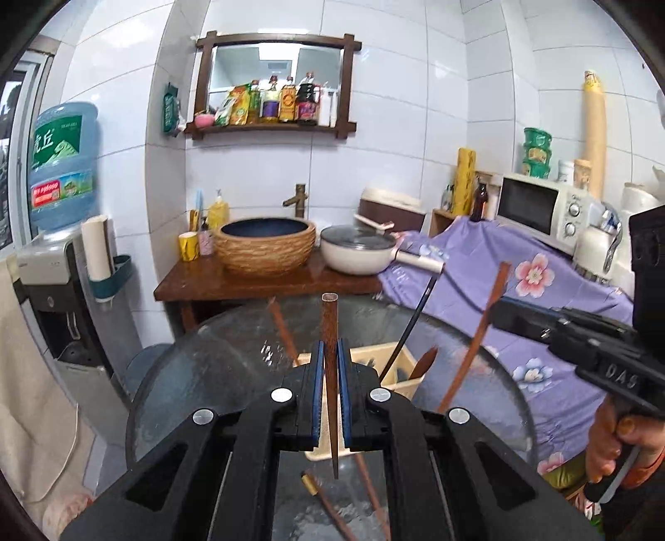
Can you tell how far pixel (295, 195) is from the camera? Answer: 1.055 m
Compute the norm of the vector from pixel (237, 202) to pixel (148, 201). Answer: 0.476 m
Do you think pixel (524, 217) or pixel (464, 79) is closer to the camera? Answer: Pixel (524, 217)
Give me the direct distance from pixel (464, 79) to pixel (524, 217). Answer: 0.951 m
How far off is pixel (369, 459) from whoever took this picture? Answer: 0.307 m
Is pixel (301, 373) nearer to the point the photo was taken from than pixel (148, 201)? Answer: Yes
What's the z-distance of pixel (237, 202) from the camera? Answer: 1.093 m
